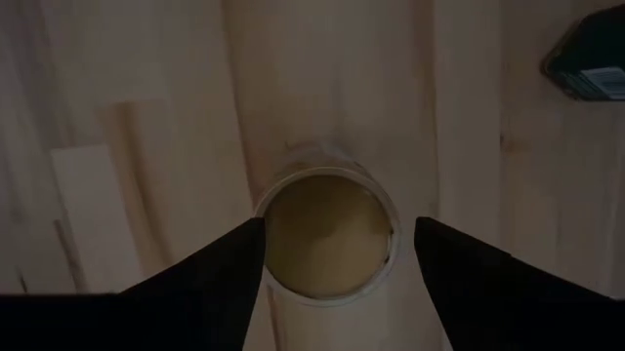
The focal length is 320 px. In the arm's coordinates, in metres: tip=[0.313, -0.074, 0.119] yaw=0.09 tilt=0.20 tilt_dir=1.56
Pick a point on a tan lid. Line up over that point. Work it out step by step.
Tan lid: pixel (327, 239)
Spot straight below the gripper: (339, 222)
Gap right in the image: about -0.006 m
Gap up in the image: about -0.007 m
Image right, in the arm's axes = (cos(yaw), sin(yaw)) = (cos(0.09), sin(0.09)) = (0.996, 0.090)
Image up, in the arm's axes = (-sin(yaw), cos(yaw)) = (-0.090, 0.996)
Move = gap right * image right + gap up * image up = -0.006 * (0.996, 0.090) + (-0.007) * (-0.090, 0.996) = (-0.005, -0.008) m
New position = tip + move = (0.313, -0.074) + (-0.005, -0.008) = (0.308, -0.082) m
Length of the move = sqrt((-0.005)^2 + (-0.008)^2) = 0.009 m
Already lined up (within 0.02 m)? 0.009 < 0.02, so yes
